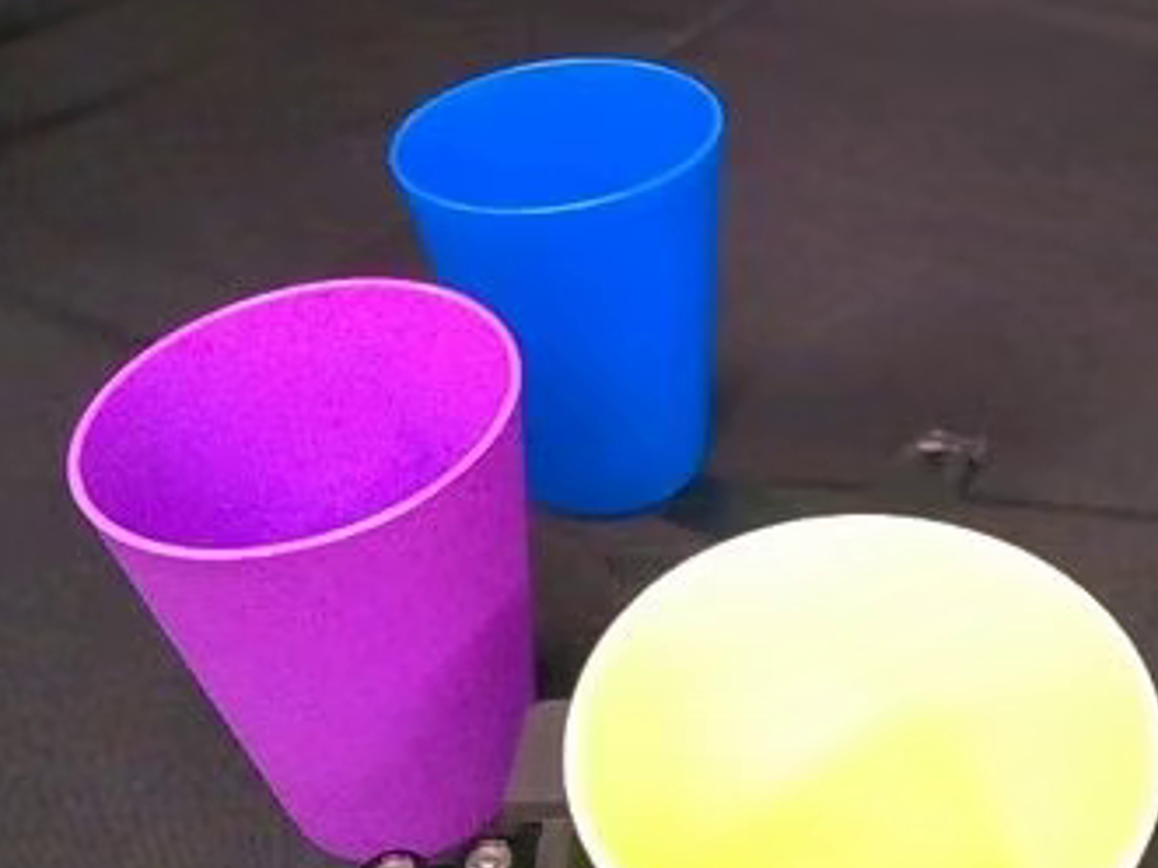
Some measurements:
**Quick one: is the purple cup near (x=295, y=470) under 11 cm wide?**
Yes.

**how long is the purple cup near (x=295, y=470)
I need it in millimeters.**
It's about 91 mm long.

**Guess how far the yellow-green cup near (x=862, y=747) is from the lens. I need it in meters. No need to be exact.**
It's about 0.18 m away.

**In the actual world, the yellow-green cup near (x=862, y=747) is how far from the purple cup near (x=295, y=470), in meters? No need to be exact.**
They're about 0.11 m apart.

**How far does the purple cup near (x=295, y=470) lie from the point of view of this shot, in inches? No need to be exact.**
The purple cup near (x=295, y=470) sits about 9 in away.

